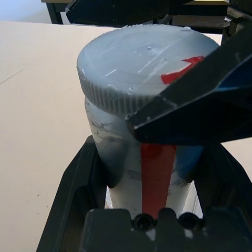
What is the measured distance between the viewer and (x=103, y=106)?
0.070 m

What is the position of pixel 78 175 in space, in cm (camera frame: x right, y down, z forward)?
(-2.0, 2.1, 8.6)

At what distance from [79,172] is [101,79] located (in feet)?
0.141

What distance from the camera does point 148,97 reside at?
6.2 cm

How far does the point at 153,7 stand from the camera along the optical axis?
0.107 meters

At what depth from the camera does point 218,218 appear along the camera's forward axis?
59 mm

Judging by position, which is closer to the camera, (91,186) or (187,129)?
(187,129)

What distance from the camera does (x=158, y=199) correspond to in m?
0.094

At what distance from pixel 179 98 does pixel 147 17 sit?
0.078m

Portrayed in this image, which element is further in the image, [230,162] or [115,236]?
[230,162]

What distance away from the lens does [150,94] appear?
0.061 meters

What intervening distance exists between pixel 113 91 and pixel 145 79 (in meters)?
0.011

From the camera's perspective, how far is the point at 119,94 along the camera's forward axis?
0.063 m

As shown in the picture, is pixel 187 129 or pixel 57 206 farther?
pixel 57 206

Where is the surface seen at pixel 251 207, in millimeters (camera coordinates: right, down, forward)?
(43, 28, 68)

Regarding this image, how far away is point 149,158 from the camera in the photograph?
7.6 cm

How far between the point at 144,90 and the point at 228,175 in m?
0.050

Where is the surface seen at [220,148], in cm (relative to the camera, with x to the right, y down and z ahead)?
(4.3, 1.0, 9.1)

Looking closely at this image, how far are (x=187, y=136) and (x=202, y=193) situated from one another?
0.049 metres

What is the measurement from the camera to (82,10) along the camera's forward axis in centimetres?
10.1
